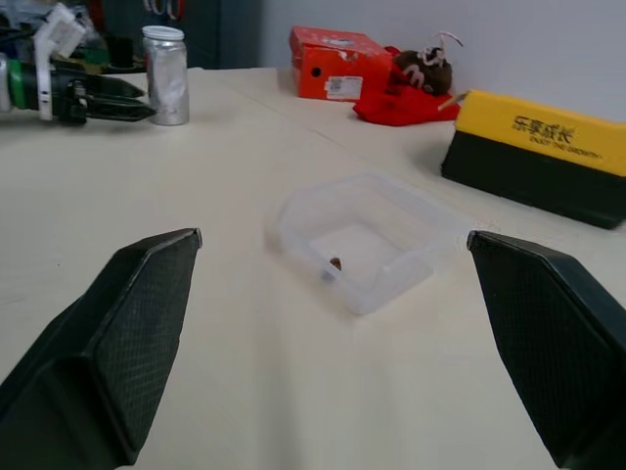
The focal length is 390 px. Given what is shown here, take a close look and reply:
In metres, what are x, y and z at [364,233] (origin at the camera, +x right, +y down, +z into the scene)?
(0.052, 0.002, 0.341)

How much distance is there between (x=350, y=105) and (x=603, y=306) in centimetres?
68.5

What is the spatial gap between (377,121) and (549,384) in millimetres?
607

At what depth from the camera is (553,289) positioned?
0.220ft

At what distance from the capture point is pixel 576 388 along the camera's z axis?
0.061 metres

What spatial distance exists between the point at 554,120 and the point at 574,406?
1.449ft

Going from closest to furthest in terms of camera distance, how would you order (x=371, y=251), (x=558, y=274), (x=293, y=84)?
(x=558, y=274)
(x=371, y=251)
(x=293, y=84)

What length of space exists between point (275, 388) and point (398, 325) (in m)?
0.095

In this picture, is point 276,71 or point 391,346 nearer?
point 391,346

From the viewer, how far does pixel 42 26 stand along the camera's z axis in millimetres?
392

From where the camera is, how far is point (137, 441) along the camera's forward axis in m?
0.066

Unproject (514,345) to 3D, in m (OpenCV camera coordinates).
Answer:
(0.042, 0.023, 0.077)

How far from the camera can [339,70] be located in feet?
2.220

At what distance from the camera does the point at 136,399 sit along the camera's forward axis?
2.56 inches

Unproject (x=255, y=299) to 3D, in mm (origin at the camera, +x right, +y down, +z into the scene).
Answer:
(-34, 45, 258)

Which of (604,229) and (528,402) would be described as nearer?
(528,402)

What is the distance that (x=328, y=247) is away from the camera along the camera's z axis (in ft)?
1.047

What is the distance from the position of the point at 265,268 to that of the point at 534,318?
226 mm

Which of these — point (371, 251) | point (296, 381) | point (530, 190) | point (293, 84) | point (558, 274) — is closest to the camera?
point (558, 274)

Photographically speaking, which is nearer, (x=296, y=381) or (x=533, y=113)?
(x=296, y=381)

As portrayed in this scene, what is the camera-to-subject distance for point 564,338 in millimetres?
64

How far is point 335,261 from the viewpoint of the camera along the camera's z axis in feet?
0.959

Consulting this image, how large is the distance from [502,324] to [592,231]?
41.9 cm
